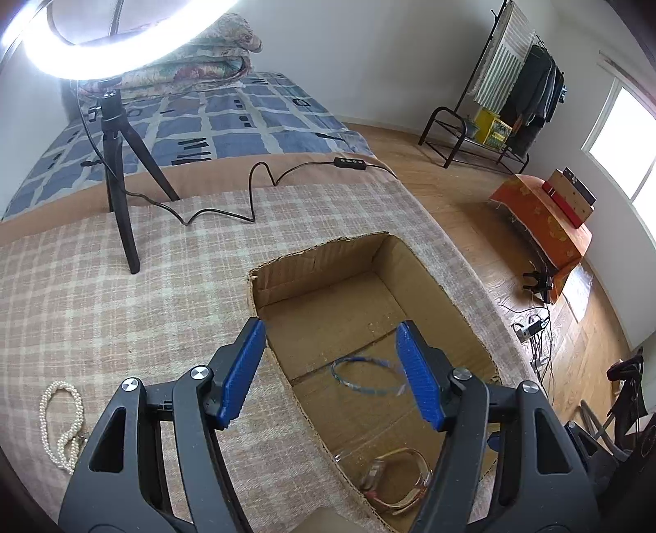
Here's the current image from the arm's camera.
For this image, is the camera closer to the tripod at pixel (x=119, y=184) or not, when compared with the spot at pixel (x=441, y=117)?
Yes
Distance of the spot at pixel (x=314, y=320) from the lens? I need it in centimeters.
24.8
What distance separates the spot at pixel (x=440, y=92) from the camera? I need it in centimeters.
157.5
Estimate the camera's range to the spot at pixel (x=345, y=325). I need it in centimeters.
25.3
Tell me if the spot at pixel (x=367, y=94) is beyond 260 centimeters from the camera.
No
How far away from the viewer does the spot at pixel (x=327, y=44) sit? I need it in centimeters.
107.3
